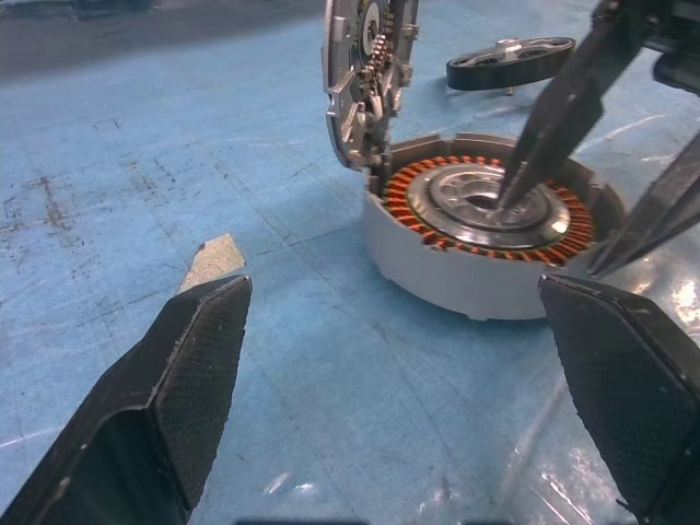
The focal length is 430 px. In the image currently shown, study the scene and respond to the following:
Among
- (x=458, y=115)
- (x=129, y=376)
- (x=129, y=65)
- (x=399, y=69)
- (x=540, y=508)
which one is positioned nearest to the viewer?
(x=129, y=376)

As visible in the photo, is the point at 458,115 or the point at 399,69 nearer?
the point at 399,69

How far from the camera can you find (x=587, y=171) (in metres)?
0.166

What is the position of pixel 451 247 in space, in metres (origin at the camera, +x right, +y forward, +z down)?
(0.032, 0.139, -0.005)

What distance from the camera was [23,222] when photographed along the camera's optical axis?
7.84 inches

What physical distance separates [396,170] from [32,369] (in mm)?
148

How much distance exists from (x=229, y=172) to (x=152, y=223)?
0.051m

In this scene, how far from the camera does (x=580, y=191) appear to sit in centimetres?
16.5

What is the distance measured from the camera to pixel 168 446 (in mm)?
63

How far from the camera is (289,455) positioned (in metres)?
0.117

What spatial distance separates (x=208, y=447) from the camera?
0.255ft

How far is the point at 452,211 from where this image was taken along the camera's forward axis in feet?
0.492

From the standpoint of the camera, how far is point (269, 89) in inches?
12.24

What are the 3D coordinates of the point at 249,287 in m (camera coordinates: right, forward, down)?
(-0.023, 0.101, 0.005)

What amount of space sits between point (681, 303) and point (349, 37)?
0.150 metres

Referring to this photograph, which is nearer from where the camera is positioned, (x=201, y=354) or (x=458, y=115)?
(x=201, y=354)

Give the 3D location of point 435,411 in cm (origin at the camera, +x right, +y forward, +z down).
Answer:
(2.5, 12.6, 4.3)

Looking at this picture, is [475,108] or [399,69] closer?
[399,69]

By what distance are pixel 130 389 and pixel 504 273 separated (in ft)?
0.348

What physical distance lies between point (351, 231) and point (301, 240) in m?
0.022

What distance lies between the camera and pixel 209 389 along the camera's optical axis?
79mm

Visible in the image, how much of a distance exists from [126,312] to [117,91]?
0.233m

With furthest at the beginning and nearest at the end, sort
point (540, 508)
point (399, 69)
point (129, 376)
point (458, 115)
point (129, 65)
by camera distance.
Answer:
point (129, 65) > point (458, 115) > point (399, 69) > point (540, 508) > point (129, 376)
